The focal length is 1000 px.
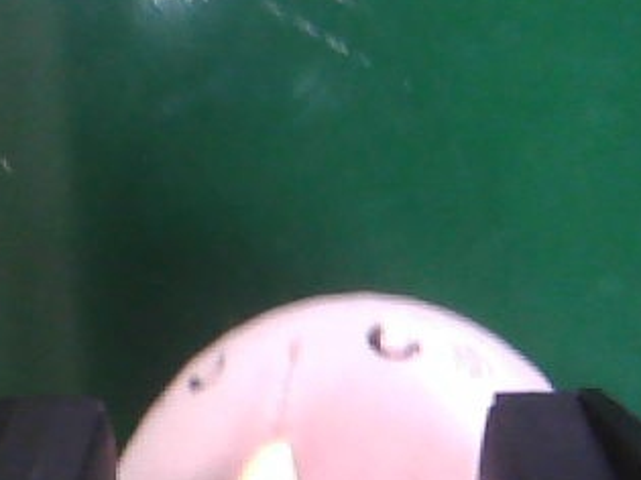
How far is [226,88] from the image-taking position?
0.211 metres

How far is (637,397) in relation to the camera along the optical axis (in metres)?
0.205

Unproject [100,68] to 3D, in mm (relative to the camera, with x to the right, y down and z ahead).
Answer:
(-47, -37, 212)

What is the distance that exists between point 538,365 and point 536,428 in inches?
3.93

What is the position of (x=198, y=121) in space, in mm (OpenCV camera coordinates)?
(-26, -25, 211)

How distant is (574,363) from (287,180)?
69mm

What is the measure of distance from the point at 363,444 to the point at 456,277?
39 mm

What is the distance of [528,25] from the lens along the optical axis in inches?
8.31

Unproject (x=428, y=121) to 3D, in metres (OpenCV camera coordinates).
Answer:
(0.023, -0.025, 0.210)

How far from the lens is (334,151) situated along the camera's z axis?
0.210 m

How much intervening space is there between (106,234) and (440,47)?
80mm

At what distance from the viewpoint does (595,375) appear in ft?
0.675

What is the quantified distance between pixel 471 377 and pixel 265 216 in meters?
0.053

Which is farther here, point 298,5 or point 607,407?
point 298,5

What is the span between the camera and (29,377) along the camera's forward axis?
0.207 m

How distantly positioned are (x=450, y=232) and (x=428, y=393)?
0.033 metres

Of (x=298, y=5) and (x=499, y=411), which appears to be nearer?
(x=499, y=411)

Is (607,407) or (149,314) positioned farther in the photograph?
(149,314)

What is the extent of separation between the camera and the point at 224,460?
201 millimetres

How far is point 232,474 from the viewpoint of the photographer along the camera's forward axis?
7.91 inches

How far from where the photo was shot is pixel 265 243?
20.8 centimetres
